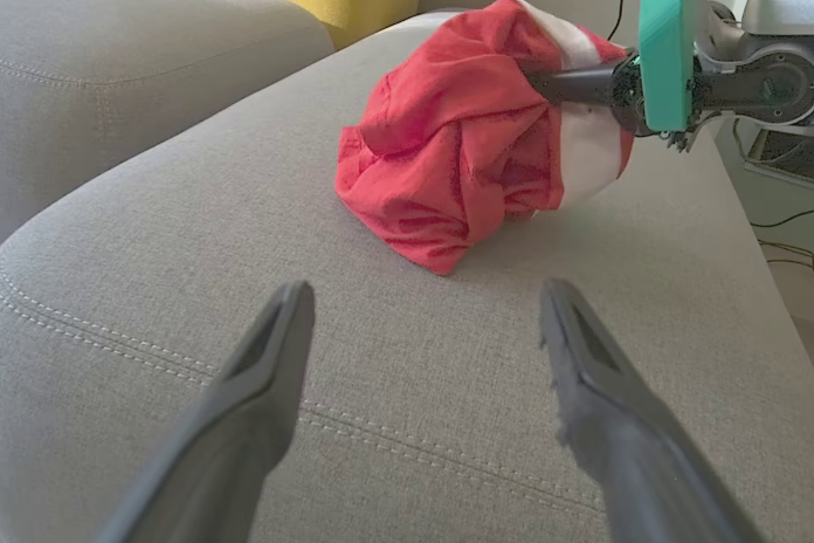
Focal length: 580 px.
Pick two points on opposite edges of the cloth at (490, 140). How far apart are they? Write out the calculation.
Actual size ≈ 12.5 cm
Endpoints: (433, 35), (530, 214)
Size in pixels = √((530 - 433)² + (214 - 35)²) = 204 px
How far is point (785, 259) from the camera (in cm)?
131.4
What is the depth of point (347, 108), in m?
0.519
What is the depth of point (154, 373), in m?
0.292
